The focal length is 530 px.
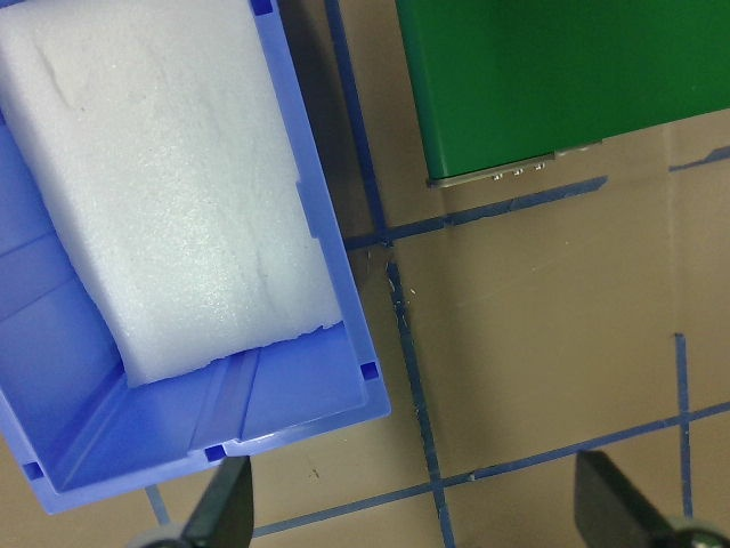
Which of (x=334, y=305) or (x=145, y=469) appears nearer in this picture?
(x=145, y=469)

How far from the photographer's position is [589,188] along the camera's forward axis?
16.43 inches

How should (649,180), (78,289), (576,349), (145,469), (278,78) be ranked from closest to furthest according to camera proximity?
(278,78), (145,469), (78,289), (649,180), (576,349)

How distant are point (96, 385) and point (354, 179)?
0.752 ft

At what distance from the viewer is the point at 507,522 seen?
500mm

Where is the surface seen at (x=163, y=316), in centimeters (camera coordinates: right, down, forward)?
(-14.6, 3.1, 37.4)

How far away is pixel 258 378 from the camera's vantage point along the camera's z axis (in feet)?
1.161

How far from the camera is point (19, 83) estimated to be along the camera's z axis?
0.325m

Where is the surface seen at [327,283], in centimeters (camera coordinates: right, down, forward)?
(-3.1, 0.8, 38.2)

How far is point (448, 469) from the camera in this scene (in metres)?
0.476

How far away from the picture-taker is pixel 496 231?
419 millimetres

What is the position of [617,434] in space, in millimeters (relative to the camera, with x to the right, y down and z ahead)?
(229, 149, 487)

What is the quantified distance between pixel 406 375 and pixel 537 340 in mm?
116

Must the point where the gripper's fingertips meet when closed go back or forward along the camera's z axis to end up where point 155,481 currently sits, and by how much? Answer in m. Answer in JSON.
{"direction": "forward", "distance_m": 0.133}

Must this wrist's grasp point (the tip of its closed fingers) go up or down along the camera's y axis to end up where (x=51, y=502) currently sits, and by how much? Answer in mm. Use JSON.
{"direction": "down", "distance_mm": 68}

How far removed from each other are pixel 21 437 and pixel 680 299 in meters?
0.491

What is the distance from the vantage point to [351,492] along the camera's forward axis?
1.546 feet

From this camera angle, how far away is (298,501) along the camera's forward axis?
0.468 meters

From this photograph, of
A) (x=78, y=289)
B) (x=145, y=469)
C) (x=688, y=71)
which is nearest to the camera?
(x=145, y=469)

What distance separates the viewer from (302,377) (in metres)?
0.340

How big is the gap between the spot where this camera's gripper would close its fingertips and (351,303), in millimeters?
126

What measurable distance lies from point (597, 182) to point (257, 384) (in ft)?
0.985

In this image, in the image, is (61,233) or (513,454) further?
(513,454)

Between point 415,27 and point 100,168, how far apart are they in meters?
0.218

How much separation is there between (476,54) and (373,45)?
0.086 meters

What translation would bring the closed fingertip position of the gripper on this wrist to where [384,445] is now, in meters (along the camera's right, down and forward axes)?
(0.001, 0.093, 0.302)
